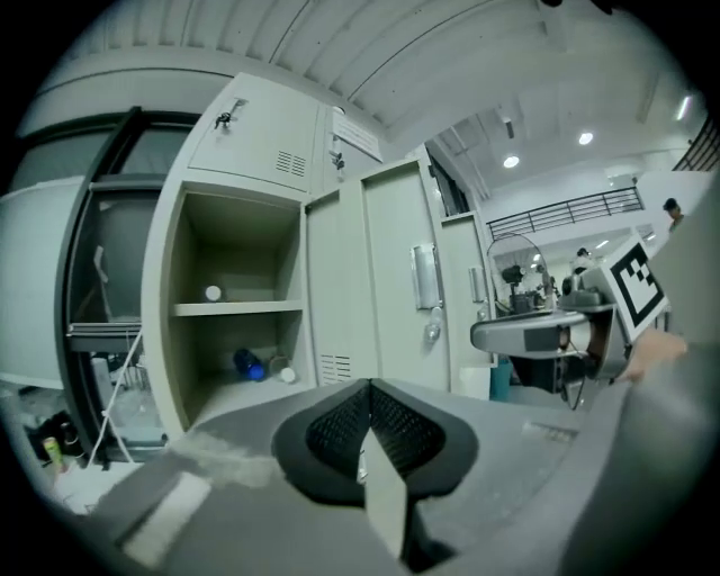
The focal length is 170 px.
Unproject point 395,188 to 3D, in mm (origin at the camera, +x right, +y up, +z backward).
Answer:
(50, 172, -253)

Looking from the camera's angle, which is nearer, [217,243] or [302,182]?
[302,182]

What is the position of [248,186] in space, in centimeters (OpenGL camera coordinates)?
(-22.0, 20.0, -25.2)

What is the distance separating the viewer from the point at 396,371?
9.49 inches

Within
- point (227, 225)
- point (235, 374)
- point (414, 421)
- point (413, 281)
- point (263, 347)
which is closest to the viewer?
point (414, 421)

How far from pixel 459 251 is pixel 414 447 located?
47.2 cm

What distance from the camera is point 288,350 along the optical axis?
477 mm

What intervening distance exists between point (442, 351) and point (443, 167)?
5.19 m

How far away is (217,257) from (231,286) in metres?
0.12

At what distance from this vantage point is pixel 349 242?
27.7cm

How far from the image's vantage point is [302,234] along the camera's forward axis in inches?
12.65

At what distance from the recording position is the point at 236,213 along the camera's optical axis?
31.9 cm

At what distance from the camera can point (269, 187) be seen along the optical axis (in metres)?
0.28

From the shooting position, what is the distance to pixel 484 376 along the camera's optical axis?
0.83m

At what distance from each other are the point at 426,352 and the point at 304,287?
23.9 centimetres

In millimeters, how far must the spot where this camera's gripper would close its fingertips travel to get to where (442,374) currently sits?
154

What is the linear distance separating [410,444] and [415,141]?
1954 millimetres

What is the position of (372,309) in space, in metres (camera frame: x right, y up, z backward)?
(0.012, -0.027, -0.255)

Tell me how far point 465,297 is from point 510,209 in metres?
6.19

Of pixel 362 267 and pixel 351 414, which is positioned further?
pixel 362 267

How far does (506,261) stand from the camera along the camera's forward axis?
14.219 ft

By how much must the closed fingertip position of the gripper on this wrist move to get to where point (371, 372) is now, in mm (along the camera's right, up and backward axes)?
(2, -72, -140)

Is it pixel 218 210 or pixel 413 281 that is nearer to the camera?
pixel 413 281

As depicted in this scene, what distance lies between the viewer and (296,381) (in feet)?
1.27

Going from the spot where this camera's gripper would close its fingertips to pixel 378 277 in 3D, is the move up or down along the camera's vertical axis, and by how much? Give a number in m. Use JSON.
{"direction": "up", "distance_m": 0.077}

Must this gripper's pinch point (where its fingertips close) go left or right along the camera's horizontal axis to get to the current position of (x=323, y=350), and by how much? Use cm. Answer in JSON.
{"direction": "left", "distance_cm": 8.7}

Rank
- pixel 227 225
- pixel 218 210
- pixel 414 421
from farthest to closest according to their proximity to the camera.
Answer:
1. pixel 227 225
2. pixel 218 210
3. pixel 414 421
